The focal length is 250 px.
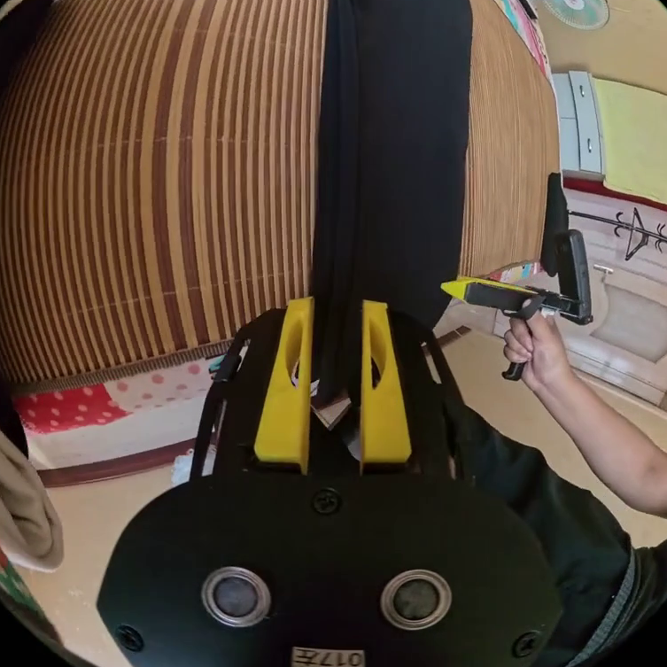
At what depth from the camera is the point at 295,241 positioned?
0.662 feet

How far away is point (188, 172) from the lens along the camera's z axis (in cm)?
13.5

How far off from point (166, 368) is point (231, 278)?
0.317 feet

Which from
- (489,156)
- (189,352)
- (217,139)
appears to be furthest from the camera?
(489,156)

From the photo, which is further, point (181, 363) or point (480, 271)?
point (480, 271)

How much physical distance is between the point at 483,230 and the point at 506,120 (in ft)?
0.888

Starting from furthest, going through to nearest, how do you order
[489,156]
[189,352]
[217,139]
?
[489,156] > [189,352] > [217,139]

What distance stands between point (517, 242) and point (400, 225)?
460 millimetres

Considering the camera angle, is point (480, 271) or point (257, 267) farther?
point (480, 271)

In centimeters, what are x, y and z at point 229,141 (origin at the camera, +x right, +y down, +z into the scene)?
(-7.9, -14.0, 13.9)

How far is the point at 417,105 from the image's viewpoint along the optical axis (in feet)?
0.579

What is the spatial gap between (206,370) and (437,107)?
36.3 centimetres

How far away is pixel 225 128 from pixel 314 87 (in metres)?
0.091

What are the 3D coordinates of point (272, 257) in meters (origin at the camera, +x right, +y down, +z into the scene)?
(-0.051, -0.063, 0.198)

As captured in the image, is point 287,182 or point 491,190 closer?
point 287,182

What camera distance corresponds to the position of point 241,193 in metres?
0.162

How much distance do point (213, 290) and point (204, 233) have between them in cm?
4.6

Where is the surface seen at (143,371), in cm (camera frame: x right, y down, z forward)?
(-15.8, 3.6, 17.2)

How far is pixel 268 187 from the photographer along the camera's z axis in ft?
0.561

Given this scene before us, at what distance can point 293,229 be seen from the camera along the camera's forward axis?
19.7 cm

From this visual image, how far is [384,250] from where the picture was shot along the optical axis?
0.750ft

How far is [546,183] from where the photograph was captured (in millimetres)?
532

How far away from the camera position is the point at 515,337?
267 millimetres
